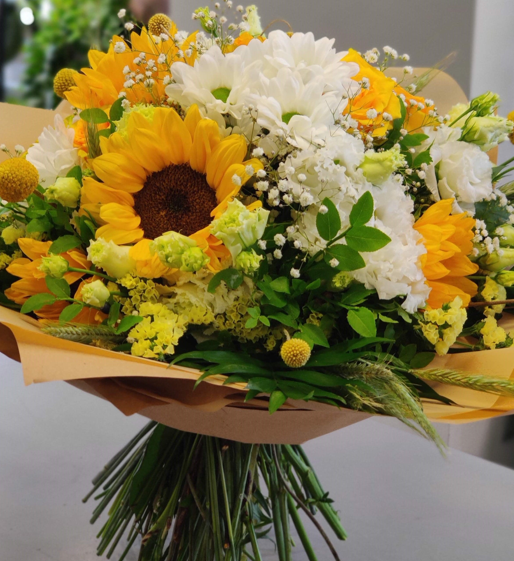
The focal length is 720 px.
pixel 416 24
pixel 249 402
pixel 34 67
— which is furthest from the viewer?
pixel 34 67

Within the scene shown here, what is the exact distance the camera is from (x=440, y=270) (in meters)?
0.61

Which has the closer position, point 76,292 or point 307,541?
point 76,292

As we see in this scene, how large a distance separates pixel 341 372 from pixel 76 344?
0.67 feet

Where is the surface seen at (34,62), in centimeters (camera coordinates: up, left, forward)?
(136, 139, 455)

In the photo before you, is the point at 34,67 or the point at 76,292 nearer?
the point at 76,292

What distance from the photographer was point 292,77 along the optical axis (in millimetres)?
583

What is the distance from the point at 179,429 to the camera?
71 centimetres

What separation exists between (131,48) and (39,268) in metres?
0.29

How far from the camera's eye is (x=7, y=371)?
1272mm

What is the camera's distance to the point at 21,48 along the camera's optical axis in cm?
452

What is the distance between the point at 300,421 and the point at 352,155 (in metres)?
0.22

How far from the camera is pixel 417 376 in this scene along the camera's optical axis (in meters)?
0.59

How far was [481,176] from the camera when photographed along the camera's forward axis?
65 centimetres

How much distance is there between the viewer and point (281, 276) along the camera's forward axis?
0.58m

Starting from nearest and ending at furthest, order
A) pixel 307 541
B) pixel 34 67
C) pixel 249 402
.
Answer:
pixel 249 402, pixel 307 541, pixel 34 67

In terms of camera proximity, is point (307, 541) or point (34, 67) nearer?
point (307, 541)

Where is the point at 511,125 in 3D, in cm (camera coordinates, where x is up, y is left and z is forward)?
(14, -24, 67)

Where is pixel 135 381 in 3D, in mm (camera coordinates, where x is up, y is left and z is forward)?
(-79, 95, 565)

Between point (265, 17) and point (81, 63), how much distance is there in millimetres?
2759

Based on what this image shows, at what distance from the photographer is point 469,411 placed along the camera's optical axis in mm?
558

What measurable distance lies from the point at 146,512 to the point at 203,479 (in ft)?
0.26

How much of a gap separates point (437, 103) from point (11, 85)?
420 centimetres
